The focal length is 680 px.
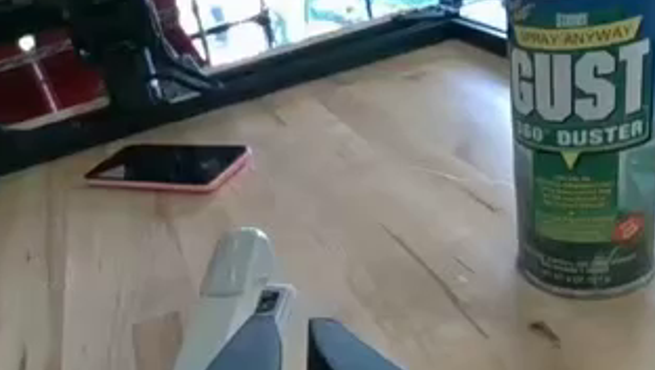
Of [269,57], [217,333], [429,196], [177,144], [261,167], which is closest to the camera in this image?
[217,333]

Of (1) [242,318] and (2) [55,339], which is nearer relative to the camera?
(1) [242,318]

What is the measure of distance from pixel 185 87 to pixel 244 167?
0.700 feet

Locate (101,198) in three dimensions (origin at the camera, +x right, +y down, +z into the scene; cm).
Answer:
(-20.8, 1.2, 60.7)

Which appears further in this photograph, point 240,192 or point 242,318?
point 240,192

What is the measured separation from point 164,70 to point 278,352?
702 millimetres

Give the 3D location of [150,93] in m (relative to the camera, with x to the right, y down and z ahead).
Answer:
(-0.192, -0.098, 0.722)

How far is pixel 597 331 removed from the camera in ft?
1.126

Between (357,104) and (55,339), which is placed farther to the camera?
(357,104)

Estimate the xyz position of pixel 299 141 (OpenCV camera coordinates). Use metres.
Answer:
(-0.029, -0.040, 0.644)

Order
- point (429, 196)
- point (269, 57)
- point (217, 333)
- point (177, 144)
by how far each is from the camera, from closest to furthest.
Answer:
1. point (217, 333)
2. point (429, 196)
3. point (177, 144)
4. point (269, 57)

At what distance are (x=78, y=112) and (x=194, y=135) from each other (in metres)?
0.169

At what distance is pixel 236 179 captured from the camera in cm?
58.9

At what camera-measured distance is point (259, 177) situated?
584 millimetres

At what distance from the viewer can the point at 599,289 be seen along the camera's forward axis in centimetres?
36.3

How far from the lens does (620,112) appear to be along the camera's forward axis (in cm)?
32.3

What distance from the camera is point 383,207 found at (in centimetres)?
49.7

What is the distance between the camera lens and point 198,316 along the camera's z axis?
1.104 feet

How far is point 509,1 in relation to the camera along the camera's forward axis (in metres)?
0.331

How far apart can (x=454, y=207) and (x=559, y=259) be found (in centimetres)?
12.0

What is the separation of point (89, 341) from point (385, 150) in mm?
295

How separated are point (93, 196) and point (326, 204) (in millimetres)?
240

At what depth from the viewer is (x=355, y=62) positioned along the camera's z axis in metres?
0.813
